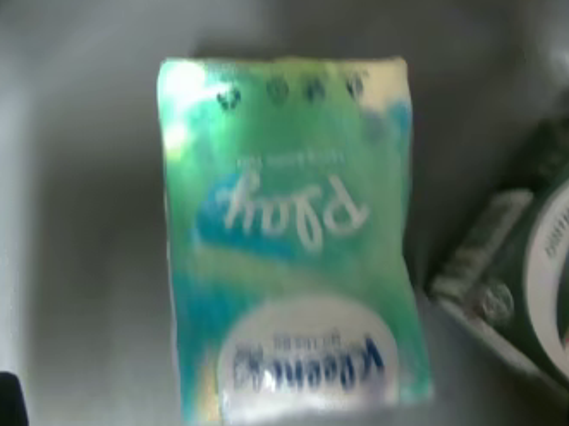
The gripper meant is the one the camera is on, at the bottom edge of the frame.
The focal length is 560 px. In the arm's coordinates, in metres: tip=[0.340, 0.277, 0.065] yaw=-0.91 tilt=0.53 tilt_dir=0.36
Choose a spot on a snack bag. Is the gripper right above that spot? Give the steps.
Snack bag: pixel (284, 131)
Where the gripper would land: (276, 383)
Error right in the image ≈ 0.001 m
Error up in the image ≈ 0.050 m
Image right, in the arm's axes = (cos(yaw), sin(yaw)) = (cos(-0.91), sin(-0.91)) = (0.614, -0.790)
Image up, in the arm's axes = (-sin(yaw), cos(yaw)) = (0.790, 0.614)
Move = error right * image right + error up * image up = 0.001 * (0.614, -0.790) + 0.050 * (0.790, 0.614) = (0.040, 0.030) m
Target = tip + move = (0.340, 0.277) + (0.040, 0.030) = (0.380, 0.307) m
Distance to move = sqrt(0.040^2 + 0.030^2) = 0.050 m
Lined up (within 0.02 m)? 0.050 >= 0.02, so no
